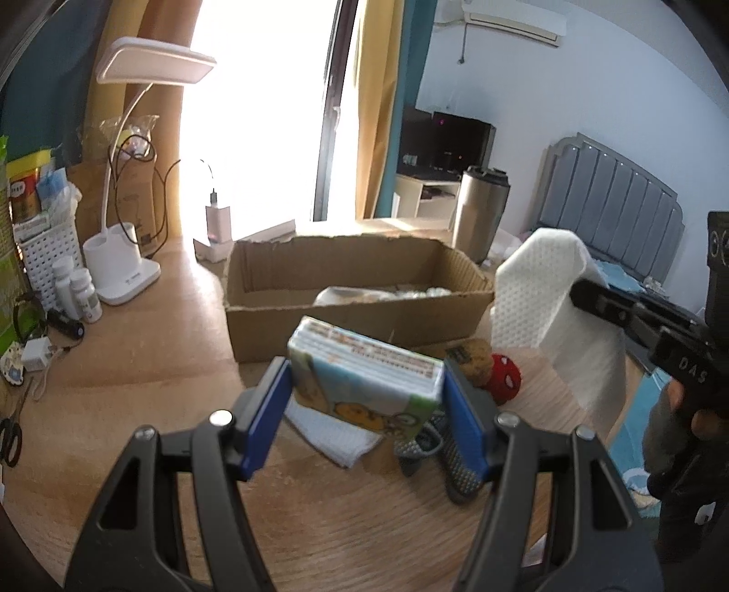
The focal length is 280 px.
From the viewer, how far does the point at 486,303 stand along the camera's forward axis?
270mm

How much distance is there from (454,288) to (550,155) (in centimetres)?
206.7

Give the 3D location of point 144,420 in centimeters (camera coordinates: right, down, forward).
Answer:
(-17.8, 10.3, 15.8)

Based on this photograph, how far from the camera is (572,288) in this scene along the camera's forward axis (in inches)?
5.43

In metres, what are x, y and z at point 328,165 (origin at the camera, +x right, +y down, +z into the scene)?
(-0.168, -0.633, 1.264)

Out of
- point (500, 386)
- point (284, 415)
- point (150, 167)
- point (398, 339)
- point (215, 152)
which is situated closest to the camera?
point (284, 415)

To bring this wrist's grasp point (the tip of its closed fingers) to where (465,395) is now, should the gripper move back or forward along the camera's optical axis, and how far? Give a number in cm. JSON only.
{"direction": "back", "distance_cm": 4.2}

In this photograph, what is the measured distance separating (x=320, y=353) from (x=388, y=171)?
1218mm

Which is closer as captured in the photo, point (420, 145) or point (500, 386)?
point (500, 386)

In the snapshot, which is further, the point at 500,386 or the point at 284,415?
the point at 500,386

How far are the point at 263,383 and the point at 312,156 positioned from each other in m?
1.359

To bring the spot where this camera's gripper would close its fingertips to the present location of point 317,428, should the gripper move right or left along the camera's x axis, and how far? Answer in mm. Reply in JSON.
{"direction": "left", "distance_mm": 33}

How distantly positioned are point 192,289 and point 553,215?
2318mm

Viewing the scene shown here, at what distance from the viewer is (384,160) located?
1065 millimetres

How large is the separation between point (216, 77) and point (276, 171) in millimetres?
558

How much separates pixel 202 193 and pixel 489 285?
1.206 metres

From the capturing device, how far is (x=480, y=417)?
7.7 cm

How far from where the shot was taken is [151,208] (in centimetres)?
36.2

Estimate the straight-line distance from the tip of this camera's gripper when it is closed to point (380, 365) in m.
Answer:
0.025

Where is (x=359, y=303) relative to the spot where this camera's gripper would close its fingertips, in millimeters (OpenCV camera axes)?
(-2, -27, 87)

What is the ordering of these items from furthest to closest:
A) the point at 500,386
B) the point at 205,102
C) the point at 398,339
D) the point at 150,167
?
the point at 205,102 → the point at 150,167 → the point at 398,339 → the point at 500,386

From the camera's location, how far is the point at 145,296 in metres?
0.284

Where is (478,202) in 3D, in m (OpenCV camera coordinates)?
(0.191, -0.151, 0.416)

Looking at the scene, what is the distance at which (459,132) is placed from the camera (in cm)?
161.8

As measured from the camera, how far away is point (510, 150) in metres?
1.720

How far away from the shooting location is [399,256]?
0.358 metres
